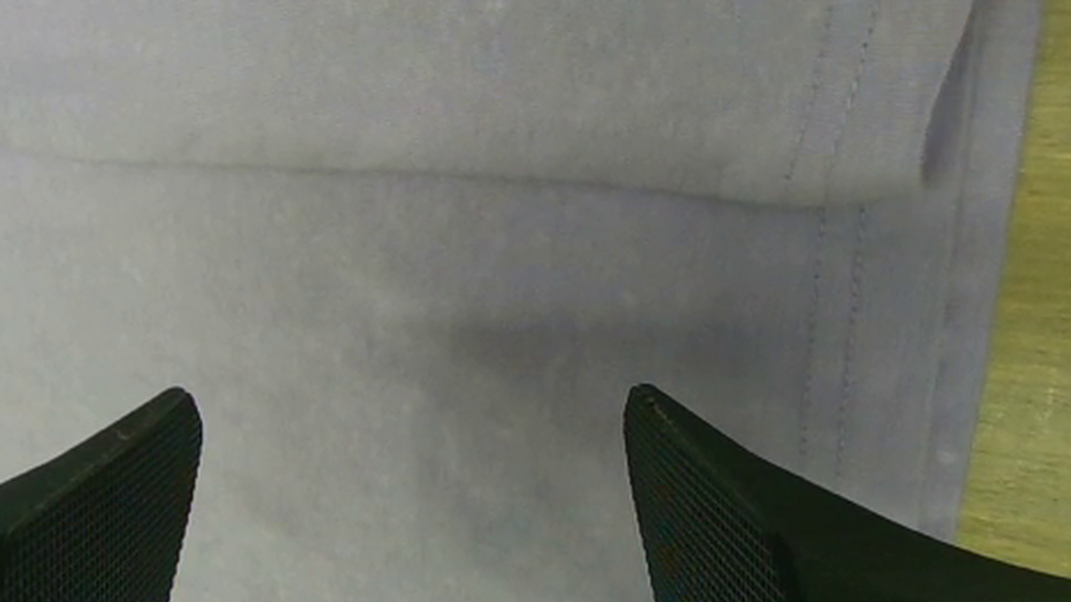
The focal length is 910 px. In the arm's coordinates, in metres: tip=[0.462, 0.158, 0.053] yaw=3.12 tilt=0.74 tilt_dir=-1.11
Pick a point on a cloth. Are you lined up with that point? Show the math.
Cloth: at (414, 322)
Going straight down, the gripper lands at: (479, 348)
Gap right in the picture ≈ -0.014 m
Gap up in the picture ≈ 0.004 m
Picture right, in the arm's axes = (cos(yaw), sin(yaw)) = (cos(3.12), sin(3.12)) = (-1.000, 0.022)
Picture up, in the arm's axes = (-sin(yaw), cos(yaw)) = (-0.022, -1.000)
Move = gap right × picture right + gap up × picture up = -0.014 × (-1.000, 0.022) + 0.004 × (-0.022, -1.000) = (0.014, -0.004) m
Target = tip + move = (0.462, 0.158) + (0.014, -0.004) = (0.476, 0.154) m
Distance to move = √(0.014² + (-0.004)²) = 0.015 m
Lined up (within 0.02 m)? 0.015 < 0.02, so yes
